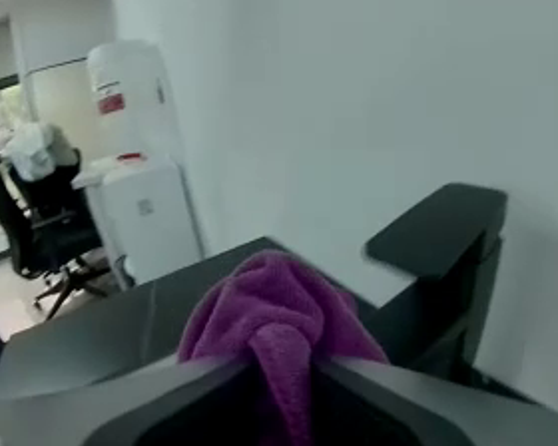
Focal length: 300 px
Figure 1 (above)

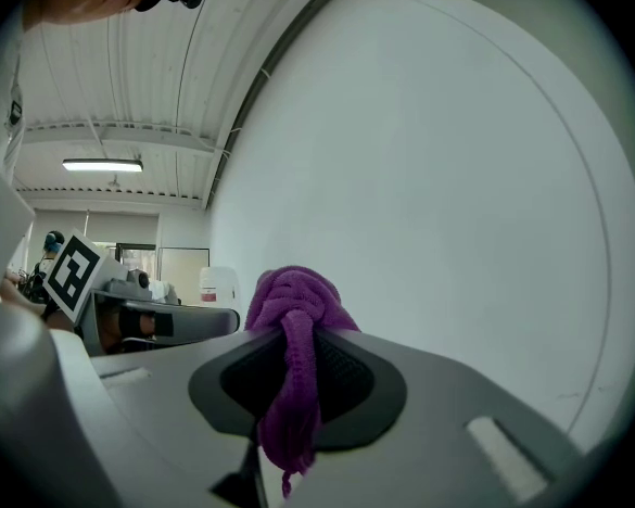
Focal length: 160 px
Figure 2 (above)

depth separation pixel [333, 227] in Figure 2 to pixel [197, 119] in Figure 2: 31.6 inches
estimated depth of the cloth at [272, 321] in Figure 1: 4.5 inches
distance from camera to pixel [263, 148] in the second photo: 33.3 inches
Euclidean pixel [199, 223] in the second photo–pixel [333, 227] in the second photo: 147.2 inches
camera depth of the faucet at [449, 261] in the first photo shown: 4.8 inches
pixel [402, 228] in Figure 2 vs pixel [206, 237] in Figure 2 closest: pixel [402, 228] in Figure 2
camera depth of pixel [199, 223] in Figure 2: 119.4 inches
